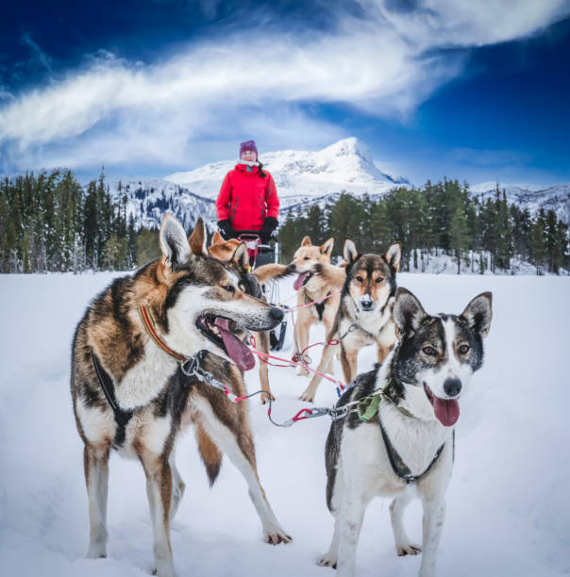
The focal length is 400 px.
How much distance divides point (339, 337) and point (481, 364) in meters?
2.35

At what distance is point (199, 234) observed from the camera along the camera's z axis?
2.21 m

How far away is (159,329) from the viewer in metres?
2.04

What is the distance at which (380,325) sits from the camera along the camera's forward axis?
409 cm

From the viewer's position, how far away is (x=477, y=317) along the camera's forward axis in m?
2.10

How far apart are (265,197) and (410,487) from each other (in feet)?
15.3

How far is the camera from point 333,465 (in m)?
2.23

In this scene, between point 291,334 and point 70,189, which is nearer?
point 291,334

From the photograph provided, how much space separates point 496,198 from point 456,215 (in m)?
22.4

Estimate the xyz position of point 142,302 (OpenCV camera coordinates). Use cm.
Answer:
(-73, 7, 207)

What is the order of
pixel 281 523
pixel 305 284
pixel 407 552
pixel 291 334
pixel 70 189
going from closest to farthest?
1. pixel 407 552
2. pixel 281 523
3. pixel 305 284
4. pixel 291 334
5. pixel 70 189

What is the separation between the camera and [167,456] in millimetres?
2010

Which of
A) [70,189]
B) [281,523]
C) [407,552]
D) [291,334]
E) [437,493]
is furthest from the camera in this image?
[70,189]

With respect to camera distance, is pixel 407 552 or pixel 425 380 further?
pixel 407 552

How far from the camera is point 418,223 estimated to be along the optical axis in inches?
1778

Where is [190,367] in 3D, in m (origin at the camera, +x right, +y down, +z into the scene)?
(-0.53, 0.44, 2.26)

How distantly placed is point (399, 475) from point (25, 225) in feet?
182

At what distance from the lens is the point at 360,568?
218 centimetres

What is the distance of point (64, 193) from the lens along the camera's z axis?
51.7 m

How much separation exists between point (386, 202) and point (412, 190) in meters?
4.97

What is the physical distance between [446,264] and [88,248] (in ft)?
155

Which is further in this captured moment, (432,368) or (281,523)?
(281,523)

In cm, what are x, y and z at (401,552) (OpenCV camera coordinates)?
(65, 149, 225)
